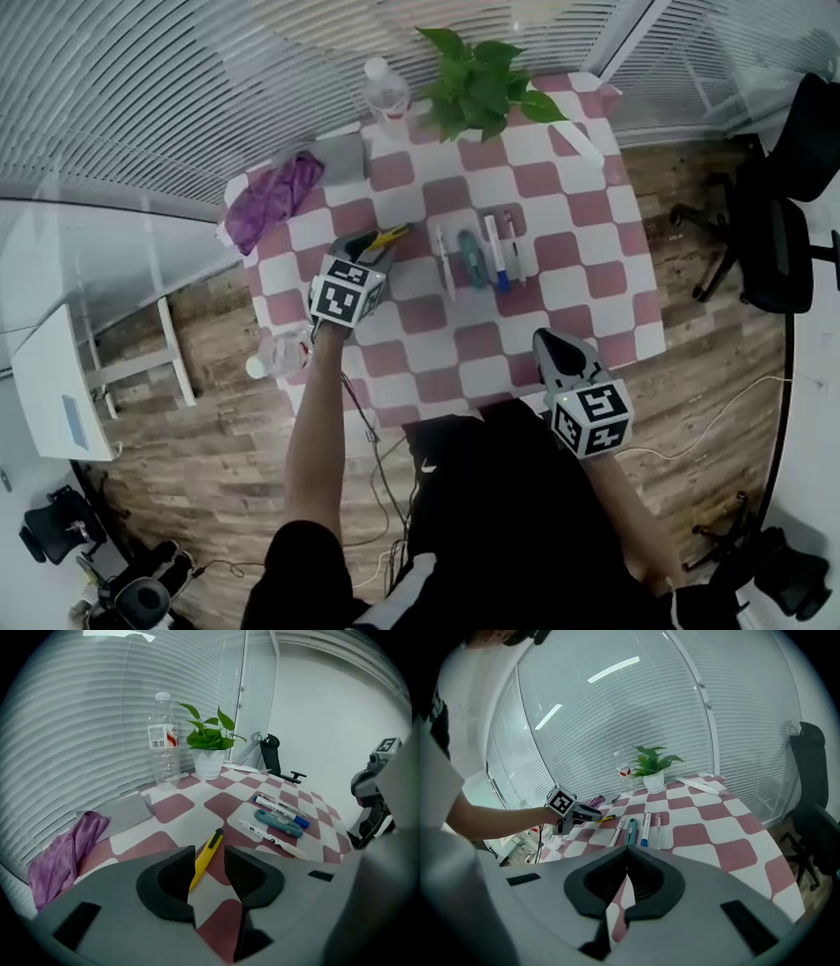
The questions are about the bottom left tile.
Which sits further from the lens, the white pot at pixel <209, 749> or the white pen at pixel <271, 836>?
the white pot

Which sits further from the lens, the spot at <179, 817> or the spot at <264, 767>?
the spot at <264, 767>

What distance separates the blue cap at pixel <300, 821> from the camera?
approx. 17.7 cm

